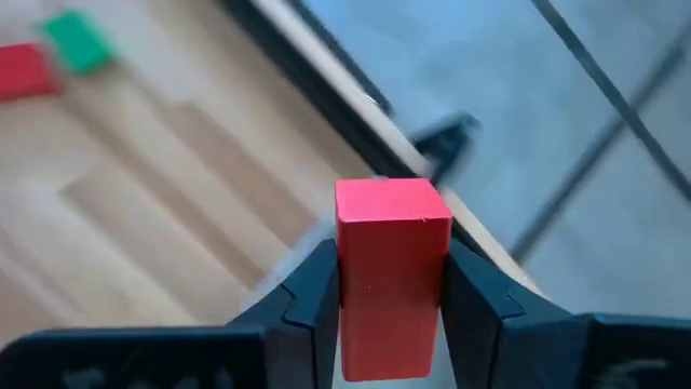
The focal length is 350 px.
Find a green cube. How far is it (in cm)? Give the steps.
Pixel: (82, 49)
Edges: (57, 53), (95, 30)
Size in pixels = √((95 - 57)² + (53 - 30)²) = 44 px
Physical size ≈ 2.9 cm
Depth = focal length · physical size / size in pixels = 350 · 2.9 / 44 = 23.1 cm
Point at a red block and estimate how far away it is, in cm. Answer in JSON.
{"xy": [394, 216], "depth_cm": 8.6}
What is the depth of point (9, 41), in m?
0.247
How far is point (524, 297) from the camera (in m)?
0.068
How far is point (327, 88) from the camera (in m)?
0.303
